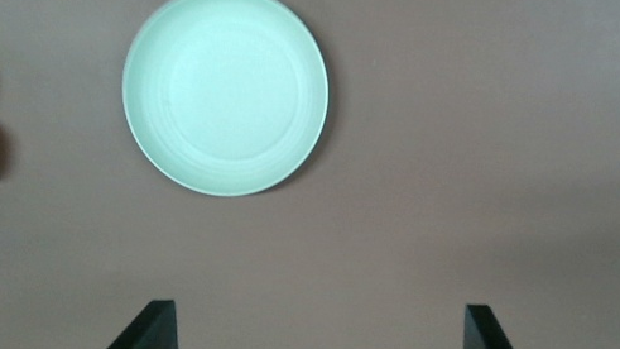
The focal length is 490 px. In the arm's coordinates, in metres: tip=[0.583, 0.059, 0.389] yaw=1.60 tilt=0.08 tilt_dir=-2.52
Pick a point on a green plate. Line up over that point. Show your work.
Green plate: pixel (226, 90)
Where the gripper would land: (359, 169)
Error right in the image ≈ -0.147 m
Error up in the image ≈ 0.091 m
Image right, in the arm's axes = (cos(yaw), sin(yaw)) = (cos(1.60), sin(1.60)) = (-0.029, 1.000)
Image up, in the arm's axes = (-sin(yaw), cos(yaw)) = (-1.000, -0.029)
Move = error right * image right + error up * image up = -0.147 * (-0.029, 1.000) + 0.091 * (-1.000, -0.029) = (-0.087, -0.150) m
Goal = tip + move = (0.583, 0.059) + (-0.087, -0.150) = (0.496, -0.091) m
Length of the move = sqrt((-0.087)^2 + (-0.150)^2) = 0.173 m
Lined up already (within 0.02 m)? 0.173 >= 0.02, so no
